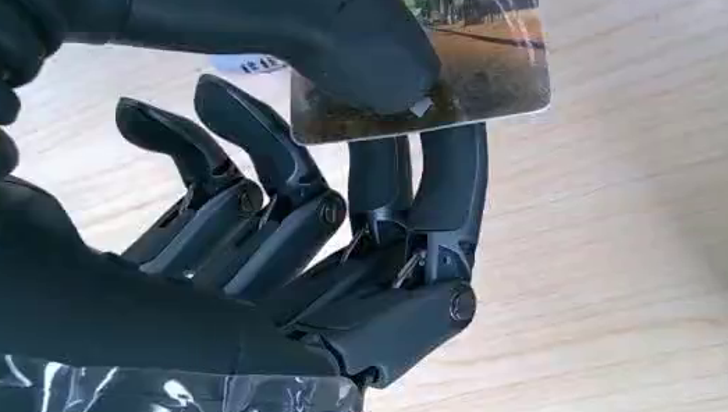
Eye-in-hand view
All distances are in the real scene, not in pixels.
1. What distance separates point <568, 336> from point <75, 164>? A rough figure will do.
The 3D distance between point <568, 336> and point <75, 164> comes to 23 centimeters.
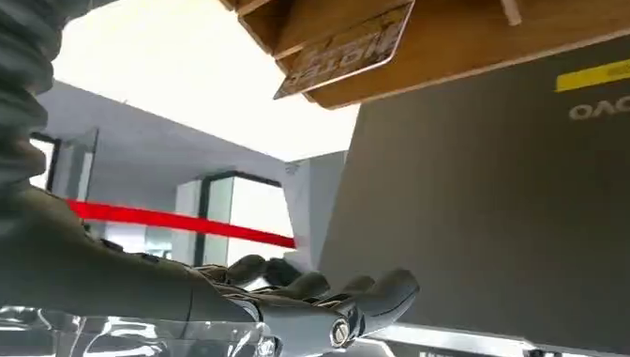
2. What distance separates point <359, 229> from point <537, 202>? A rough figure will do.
The 3D distance between point <359, 229> and point <537, 202> comes to 10 centimeters.
